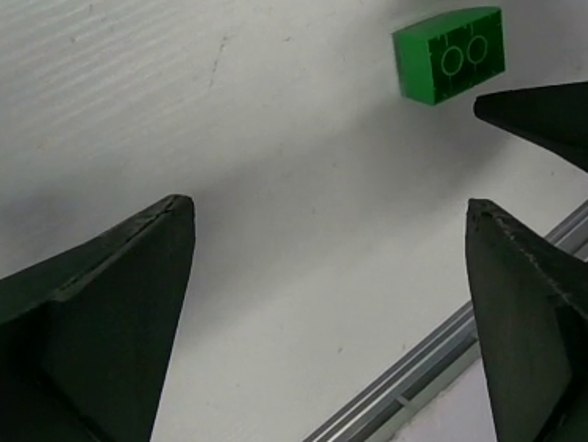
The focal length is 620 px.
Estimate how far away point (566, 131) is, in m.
0.257
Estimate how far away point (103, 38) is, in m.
0.206
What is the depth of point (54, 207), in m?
0.211
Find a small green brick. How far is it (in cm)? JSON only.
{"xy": [450, 52], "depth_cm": 27.9}
